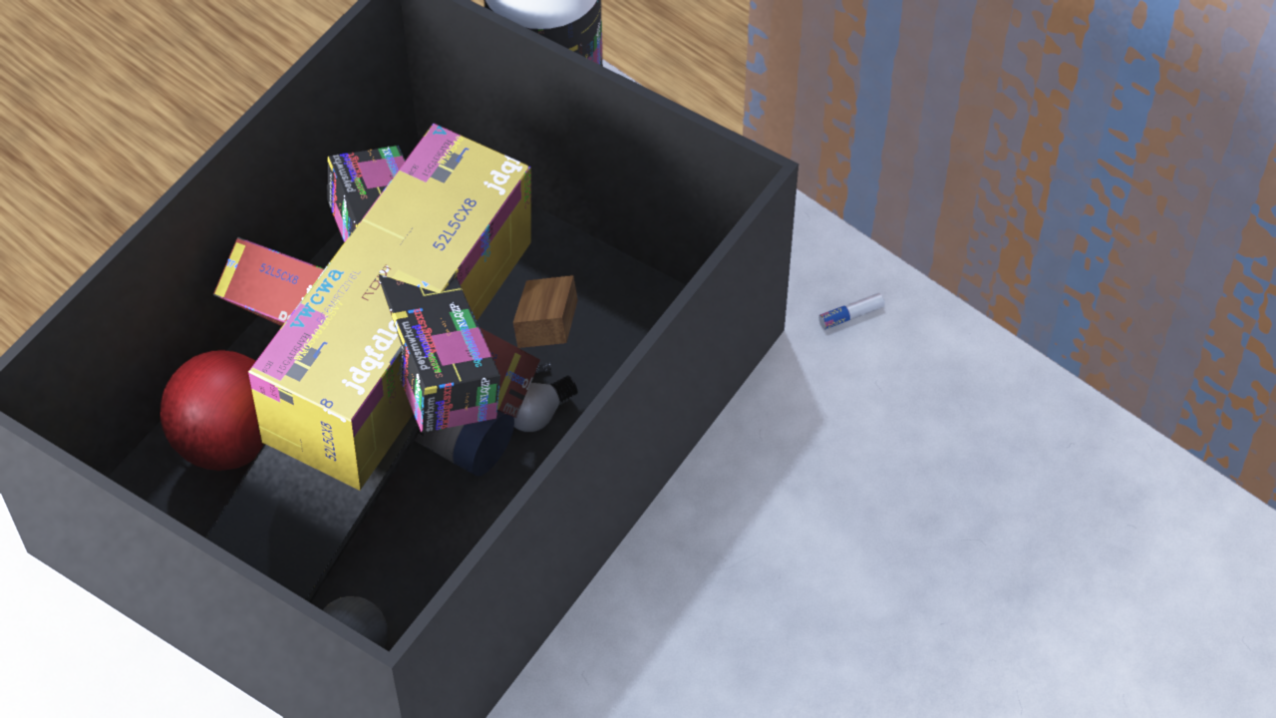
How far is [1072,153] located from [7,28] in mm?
1513

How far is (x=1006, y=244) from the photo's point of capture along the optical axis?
1872 mm

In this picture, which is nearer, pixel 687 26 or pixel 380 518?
pixel 380 518

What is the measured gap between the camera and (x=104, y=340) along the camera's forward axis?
1347 mm

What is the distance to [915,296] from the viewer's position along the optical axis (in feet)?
4.95

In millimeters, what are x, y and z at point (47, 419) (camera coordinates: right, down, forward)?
(-346, 35, 1334)

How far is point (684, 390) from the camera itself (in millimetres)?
1367

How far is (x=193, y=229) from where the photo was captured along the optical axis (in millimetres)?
1376

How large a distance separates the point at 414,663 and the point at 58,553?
290 mm

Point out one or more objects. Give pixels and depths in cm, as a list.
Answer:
- bulb (543, 403): 142.4 cm
- block (545, 311): 135.5 cm

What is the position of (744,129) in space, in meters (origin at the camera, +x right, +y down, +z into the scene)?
(0.095, -0.206, 2.037)

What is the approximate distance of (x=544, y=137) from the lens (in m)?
1.48

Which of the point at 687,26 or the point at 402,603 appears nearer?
the point at 402,603

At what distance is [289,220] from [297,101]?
0.10 m

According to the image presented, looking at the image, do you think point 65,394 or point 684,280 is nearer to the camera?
point 65,394

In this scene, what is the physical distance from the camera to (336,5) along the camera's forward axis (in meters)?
2.77

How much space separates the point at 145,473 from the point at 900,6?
0.71 meters

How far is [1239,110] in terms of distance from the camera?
5.180 ft
